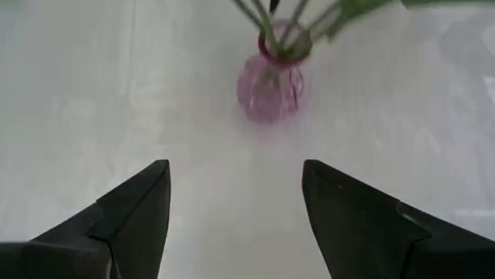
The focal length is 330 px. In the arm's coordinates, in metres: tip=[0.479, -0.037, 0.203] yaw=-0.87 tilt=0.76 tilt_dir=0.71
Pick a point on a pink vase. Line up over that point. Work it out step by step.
Pink vase: pixel (265, 110)
Where the gripper would land: (221, 232)
Gap right in the picture ≈ 0.046 m
Gap up in the picture ≈ 0.113 m
Picture right, in the arm's axes = (cos(yaw), sin(yaw)) = (cos(-0.87), sin(-0.87)) = (0.645, -0.764)
Picture up, in the arm's axes = (-sin(yaw), cos(yaw)) = (0.764, 0.645)
Move = gap right · picture right + gap up · picture up = 0.046 · (0.645, -0.764) + 0.113 · (0.764, 0.645) = (0.116, 0.038) m
New position = tip + move = (0.479, -0.037) + (0.116, 0.038) = (0.595, 0.001) m
Length of the move = √(0.116² + 0.038²) = 0.122 m
Lined up to begin with (within 0.02 m)? 0.122 ≥ 0.02, so no
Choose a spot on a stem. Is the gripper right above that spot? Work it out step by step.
Stem: pixel (240, 2)
Where the gripper would land: (221, 232)
Gap right in the picture ≈ 0.025 m
Gap up in the picture ≈ 0.239 m
Picture right, in the arm's axes = (cos(yaw), sin(yaw)) = (cos(-0.87), sin(-0.87)) = (0.645, -0.764)
Picture up, in the arm's axes = (-sin(yaw), cos(yaw)) = (0.764, 0.645)
Move = gap right · picture right + gap up · picture up = 0.025 · (0.645, -0.764) + 0.239 · (0.764, 0.645) = (0.199, 0.135) m
New position = tip + move = (0.479, -0.037) + (0.199, 0.135) = (0.678, 0.098) m
Length of the move = √(0.199² + 0.135²) = 0.240 m
Lined up (within 0.02 m)? 0.240 ≥ 0.02, so no
